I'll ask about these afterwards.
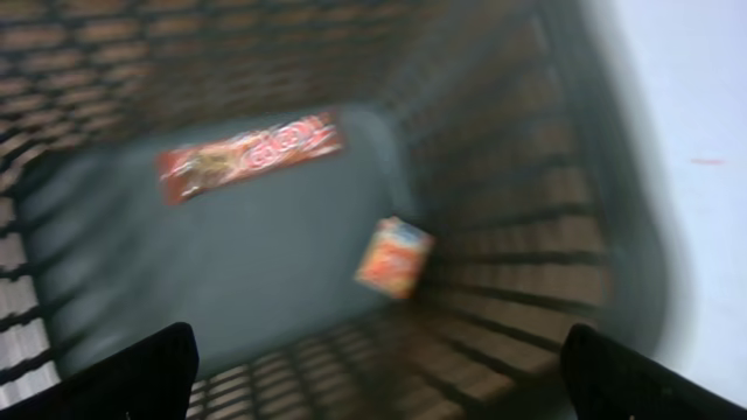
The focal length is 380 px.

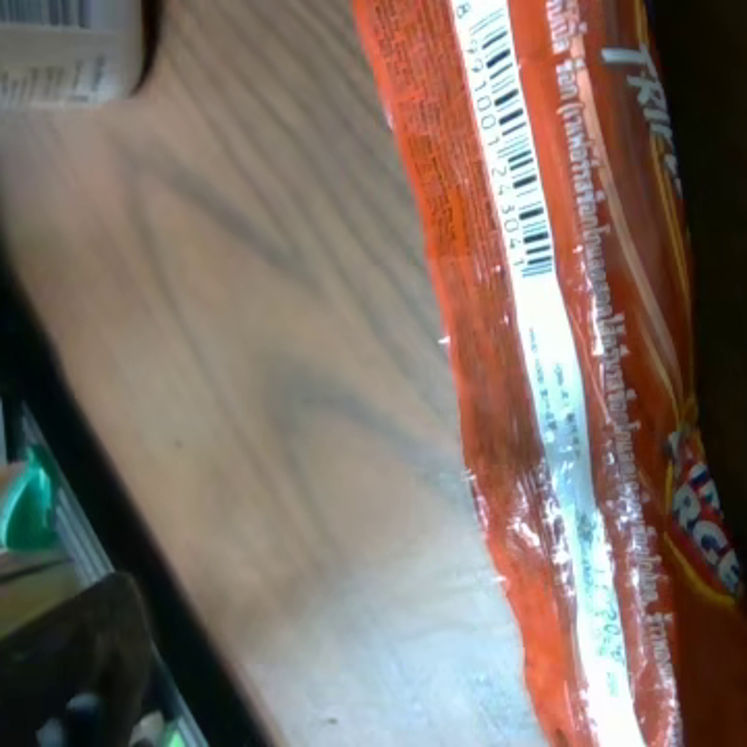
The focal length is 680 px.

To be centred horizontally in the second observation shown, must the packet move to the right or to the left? left
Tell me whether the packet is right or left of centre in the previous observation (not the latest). left
